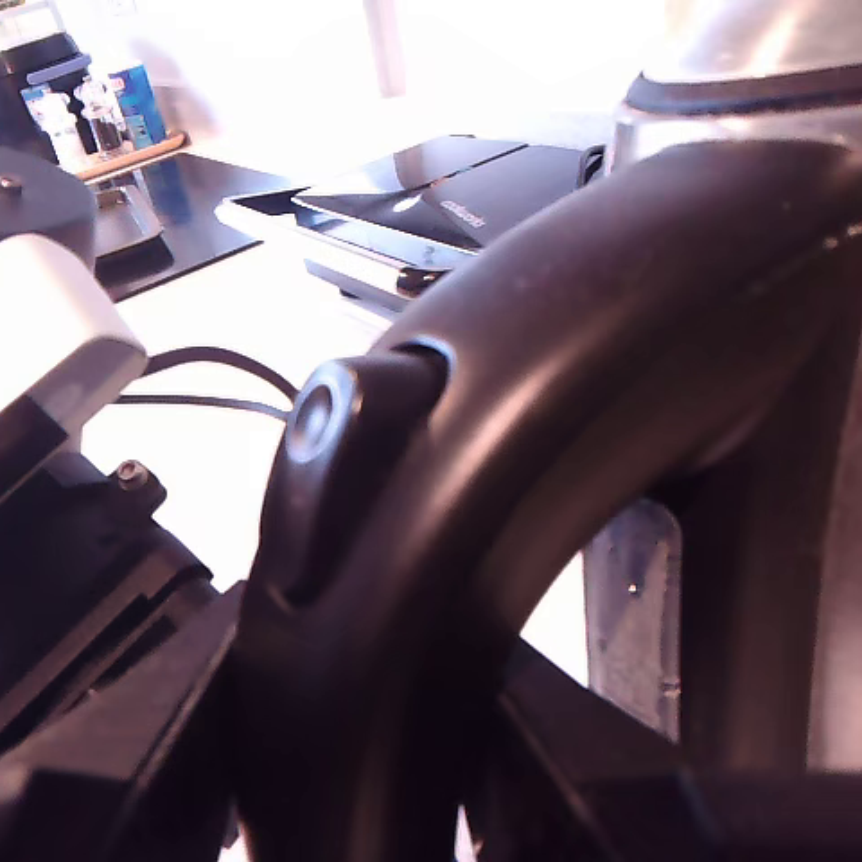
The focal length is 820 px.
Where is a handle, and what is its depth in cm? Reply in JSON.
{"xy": [625, 336], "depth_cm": 7.8}
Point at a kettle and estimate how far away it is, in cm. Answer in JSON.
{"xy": [800, 665], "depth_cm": 10.7}
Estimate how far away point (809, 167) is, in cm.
8.5
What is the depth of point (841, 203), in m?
0.084
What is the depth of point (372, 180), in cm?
64.8
